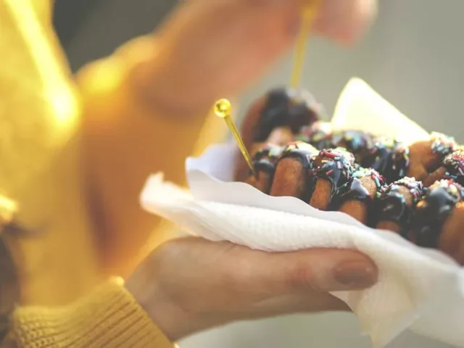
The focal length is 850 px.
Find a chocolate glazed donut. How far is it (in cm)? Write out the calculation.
Pixel: (276, 120)
Opposite edges: (235, 170), (309, 93)
Apparent size = √((309 − 235)² + (170 − 93)²) = 107 px
Actual size ≈ 5.5 cm
Distance = focal length × actual size / apparent size = 850 × 5.5 / 107 = 43.7 cm
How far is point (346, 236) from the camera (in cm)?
33.0
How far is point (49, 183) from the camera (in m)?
0.511
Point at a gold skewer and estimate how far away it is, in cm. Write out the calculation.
Pixel: (226, 115)
Opposite edges: (219, 100), (256, 177)
Apparent size = √((256 − 219)² + (177 − 100)²) = 85 px
Actual size ≈ 3.8 cm
Distance = focal length × actual size / apparent size = 850 × 3.8 / 85 = 38.0 cm
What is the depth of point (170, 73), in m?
0.567
